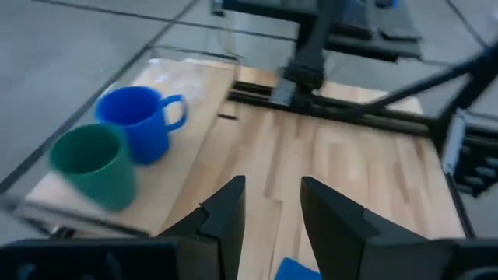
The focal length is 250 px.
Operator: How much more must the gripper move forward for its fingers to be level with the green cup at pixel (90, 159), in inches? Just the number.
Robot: 7.3
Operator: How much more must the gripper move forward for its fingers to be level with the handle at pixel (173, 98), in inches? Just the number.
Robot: 10.8
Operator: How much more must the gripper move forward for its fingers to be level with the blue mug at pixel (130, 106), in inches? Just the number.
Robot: 10.7
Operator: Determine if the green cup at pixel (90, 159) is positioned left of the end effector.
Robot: Yes
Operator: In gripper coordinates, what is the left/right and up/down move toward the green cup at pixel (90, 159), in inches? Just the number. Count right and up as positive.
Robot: [-8.2, -2.7]
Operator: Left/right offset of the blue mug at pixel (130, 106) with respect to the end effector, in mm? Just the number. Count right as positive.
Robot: -191
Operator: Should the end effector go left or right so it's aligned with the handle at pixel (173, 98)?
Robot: left
